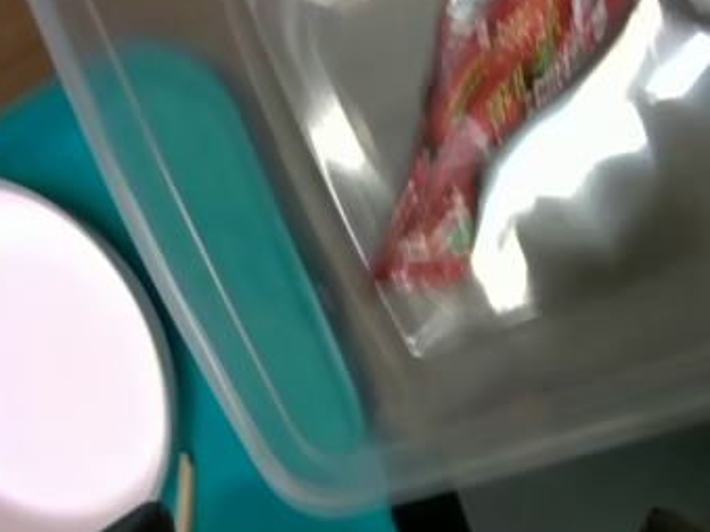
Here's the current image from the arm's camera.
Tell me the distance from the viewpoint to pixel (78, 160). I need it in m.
0.314 m.
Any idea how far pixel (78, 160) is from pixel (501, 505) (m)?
0.237 m.
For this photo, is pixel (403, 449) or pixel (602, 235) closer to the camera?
Pixel (602, 235).
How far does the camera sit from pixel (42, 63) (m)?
0.318 m.
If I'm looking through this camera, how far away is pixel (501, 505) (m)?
0.266 m.
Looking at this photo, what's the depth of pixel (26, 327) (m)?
0.336 m.
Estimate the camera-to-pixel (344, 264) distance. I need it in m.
0.270 m.
